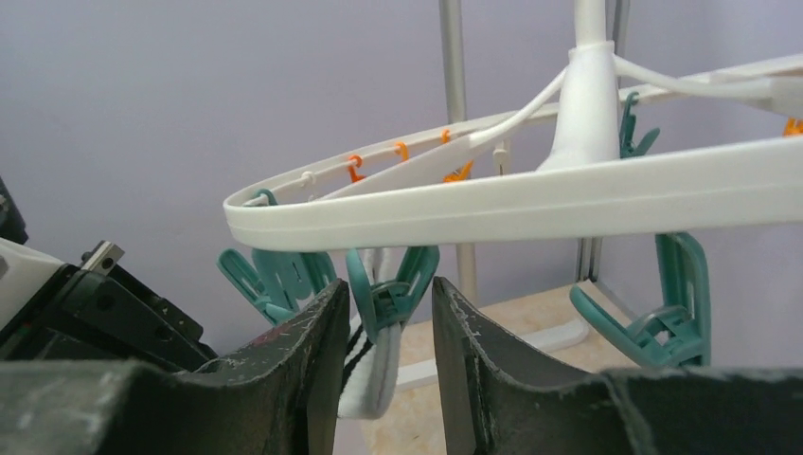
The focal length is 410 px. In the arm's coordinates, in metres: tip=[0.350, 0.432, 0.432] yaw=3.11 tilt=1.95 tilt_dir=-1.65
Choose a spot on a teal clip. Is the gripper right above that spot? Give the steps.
Teal clip: pixel (385, 300)
Spot straight below the gripper: (390, 286)
Offset right in the picture ≈ -0.002 m
Offset up in the picture ≈ -0.005 m
Picture right, in the arm's axes = (cos(yaw), sin(yaw)) = (cos(3.11), sin(3.11)) = (-1.000, 0.032)
Picture up, in the arm's axes = (-sin(yaw), cos(yaw)) = (-0.032, -1.000)
Move = offset right × picture right + offset up × picture up = -0.002 × (-1.000, 0.032) + (-0.005) × (-0.032, -1.000) = (0.002, 0.005) m
Target = tip + move = (0.350, 0.432) + (0.002, 0.005) = (0.352, 0.437) m
Distance to move = √(0.002² + 0.005²) = 0.005 m
Lined up (within 0.02 m)? 0.005 < 0.02, so yes
